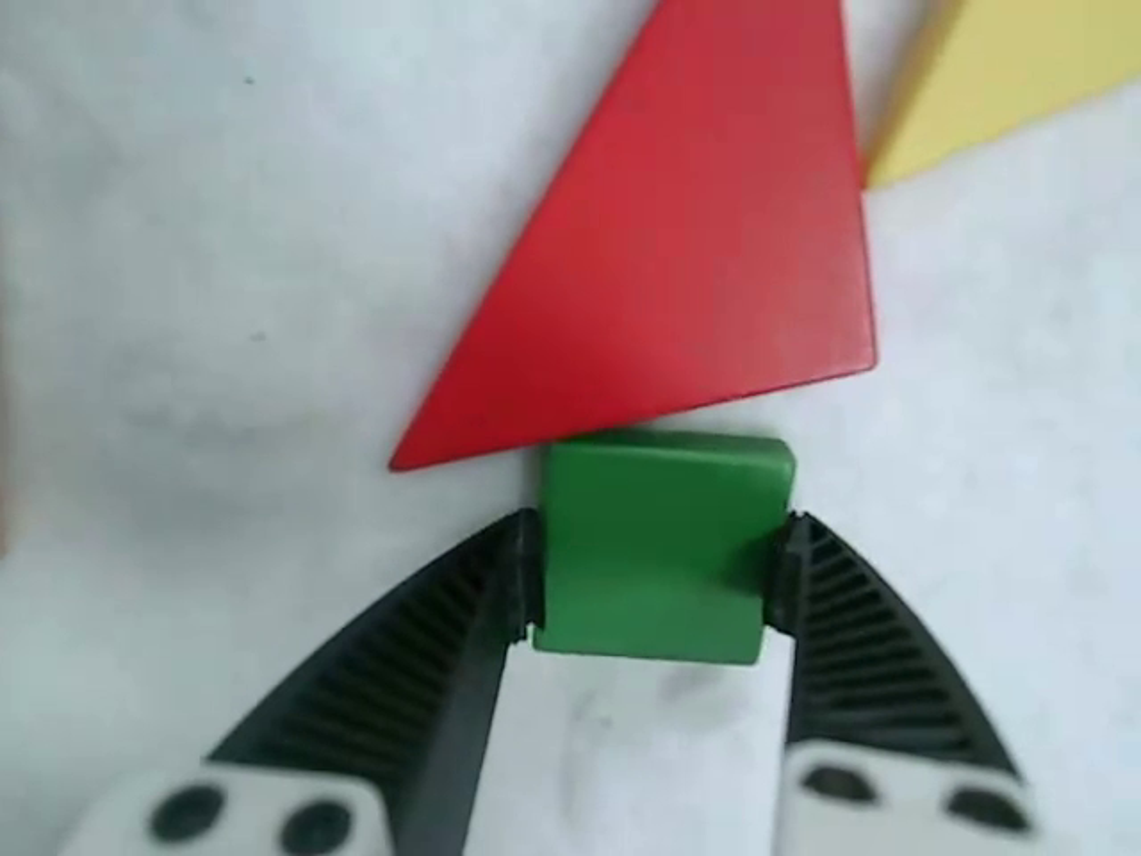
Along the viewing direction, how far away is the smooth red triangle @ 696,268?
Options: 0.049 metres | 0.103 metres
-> 0.103 metres
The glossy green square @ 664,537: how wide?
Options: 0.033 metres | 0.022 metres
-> 0.033 metres
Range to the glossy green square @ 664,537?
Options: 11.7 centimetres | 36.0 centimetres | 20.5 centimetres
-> 11.7 centimetres
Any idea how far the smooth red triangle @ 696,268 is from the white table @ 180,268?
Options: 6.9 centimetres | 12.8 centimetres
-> 6.9 centimetres
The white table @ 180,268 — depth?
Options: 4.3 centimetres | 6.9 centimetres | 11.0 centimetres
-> 11.0 centimetres
